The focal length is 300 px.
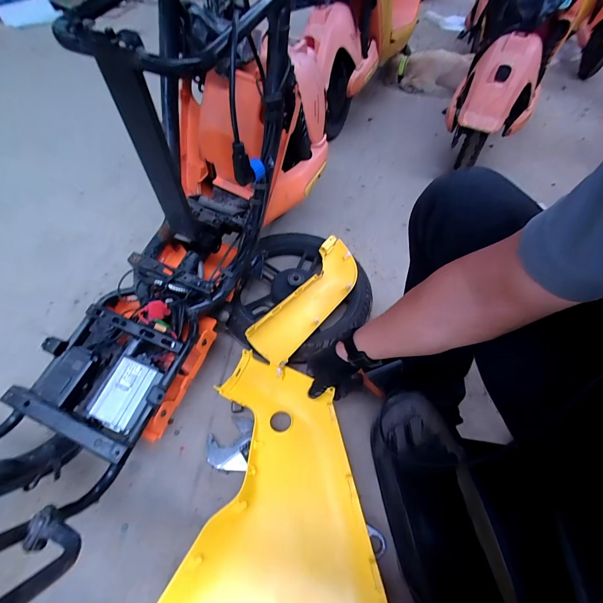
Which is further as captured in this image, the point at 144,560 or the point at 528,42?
the point at 528,42

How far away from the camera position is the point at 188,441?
590 mm

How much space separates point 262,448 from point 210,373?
21.5cm

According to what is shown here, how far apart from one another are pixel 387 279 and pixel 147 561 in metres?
0.79

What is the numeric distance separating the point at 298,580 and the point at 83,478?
397mm

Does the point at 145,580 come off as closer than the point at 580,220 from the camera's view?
No

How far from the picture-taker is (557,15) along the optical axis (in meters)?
0.91

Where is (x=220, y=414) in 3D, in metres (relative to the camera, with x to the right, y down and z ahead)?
(-0.165, 0.229, 0.617)

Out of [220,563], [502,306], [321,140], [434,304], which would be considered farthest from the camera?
[321,140]

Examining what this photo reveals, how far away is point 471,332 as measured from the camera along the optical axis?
1.049 ft

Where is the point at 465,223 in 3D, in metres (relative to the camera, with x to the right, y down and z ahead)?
(0.201, -0.095, 0.373)

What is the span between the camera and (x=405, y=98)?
1.70m

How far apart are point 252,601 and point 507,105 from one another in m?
1.31

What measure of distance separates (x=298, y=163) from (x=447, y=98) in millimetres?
1515

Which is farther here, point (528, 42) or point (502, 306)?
point (528, 42)

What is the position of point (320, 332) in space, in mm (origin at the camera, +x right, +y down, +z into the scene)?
(44, 72, 698)

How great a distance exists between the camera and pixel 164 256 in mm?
725

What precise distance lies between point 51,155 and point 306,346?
124.1 centimetres

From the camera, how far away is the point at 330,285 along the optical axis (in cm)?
73.1

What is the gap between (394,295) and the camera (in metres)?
0.83

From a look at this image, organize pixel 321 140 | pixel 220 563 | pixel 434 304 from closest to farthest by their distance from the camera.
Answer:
1. pixel 434 304
2. pixel 220 563
3. pixel 321 140

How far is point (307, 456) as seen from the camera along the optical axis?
1.728 ft

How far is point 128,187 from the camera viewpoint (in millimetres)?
1062
